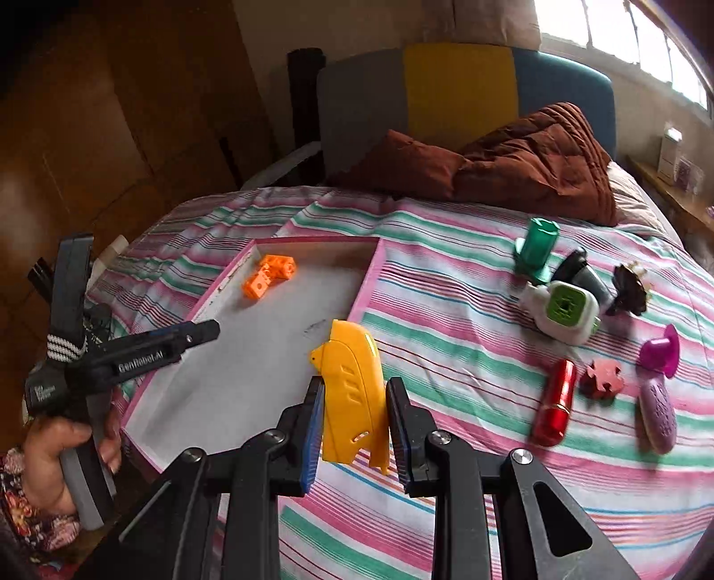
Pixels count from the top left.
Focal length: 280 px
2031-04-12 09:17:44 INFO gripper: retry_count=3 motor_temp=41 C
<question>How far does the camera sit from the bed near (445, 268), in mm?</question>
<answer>Approximately 287 mm</answer>
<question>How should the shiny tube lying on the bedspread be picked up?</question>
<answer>Gently, gripping around its middle</answer>
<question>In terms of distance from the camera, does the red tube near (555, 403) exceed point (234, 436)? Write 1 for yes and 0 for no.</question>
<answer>0</answer>
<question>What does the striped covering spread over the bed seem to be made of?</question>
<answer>It seems to be made of woven fabric.</answer>
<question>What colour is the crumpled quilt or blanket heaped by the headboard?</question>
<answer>Reddish brown</answer>
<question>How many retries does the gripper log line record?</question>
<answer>3 retries</answer>
